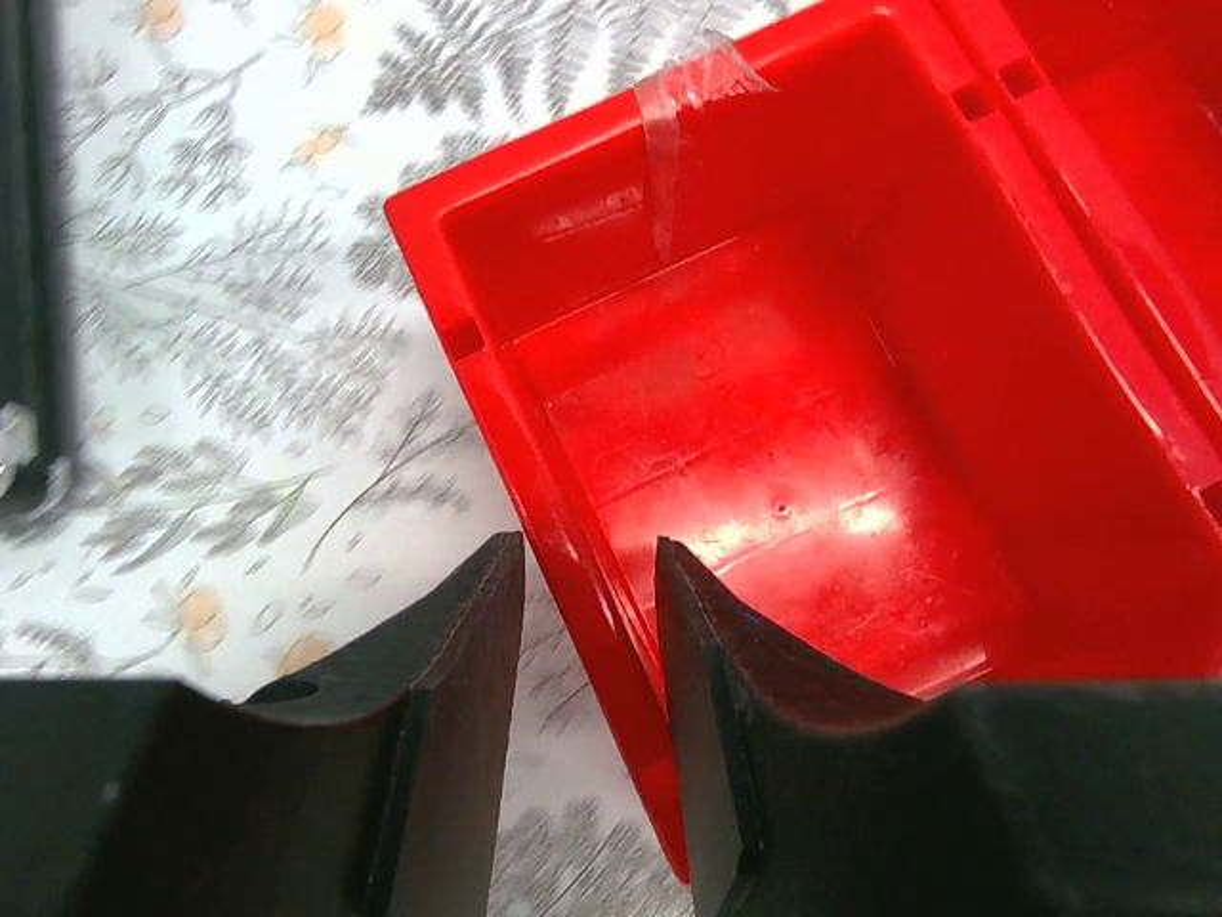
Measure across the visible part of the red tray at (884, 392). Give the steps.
Physical size ~ 12.2 cm
Edge pixels: (535, 549), (1117, 294)
Apparent size = sqrt((1117 - 535)**2 + (549 - 294)**2) = 635 px
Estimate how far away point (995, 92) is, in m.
0.15
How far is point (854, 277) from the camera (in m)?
0.21
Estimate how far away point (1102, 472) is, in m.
0.16
